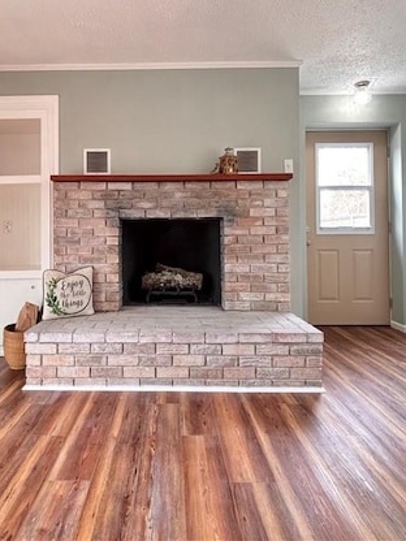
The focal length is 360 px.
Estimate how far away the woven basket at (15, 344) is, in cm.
247.1
